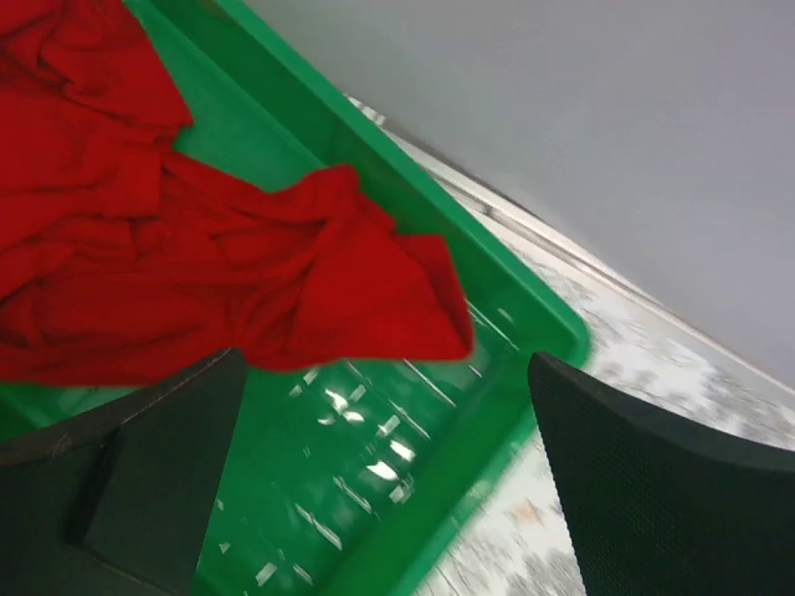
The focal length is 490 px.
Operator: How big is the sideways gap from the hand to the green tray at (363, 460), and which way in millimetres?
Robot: 13 to the left
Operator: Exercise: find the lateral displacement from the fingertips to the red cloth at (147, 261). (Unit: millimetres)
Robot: 129 to the left
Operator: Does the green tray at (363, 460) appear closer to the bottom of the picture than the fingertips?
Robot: yes
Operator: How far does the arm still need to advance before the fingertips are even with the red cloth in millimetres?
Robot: 102
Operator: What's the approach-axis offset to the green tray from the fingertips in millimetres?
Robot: 29
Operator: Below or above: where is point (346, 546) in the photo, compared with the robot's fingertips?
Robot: below
